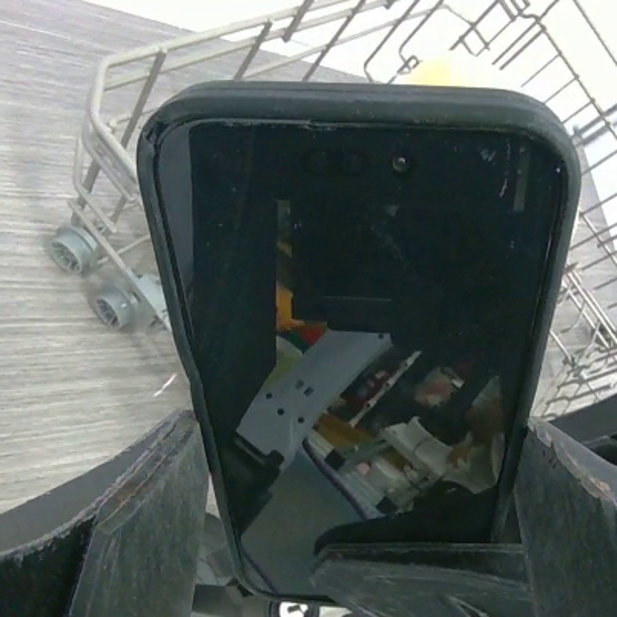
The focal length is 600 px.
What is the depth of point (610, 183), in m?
0.928
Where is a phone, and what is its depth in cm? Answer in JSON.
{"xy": [361, 238], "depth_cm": 10.8}
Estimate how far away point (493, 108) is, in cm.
9.6
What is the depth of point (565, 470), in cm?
10.7
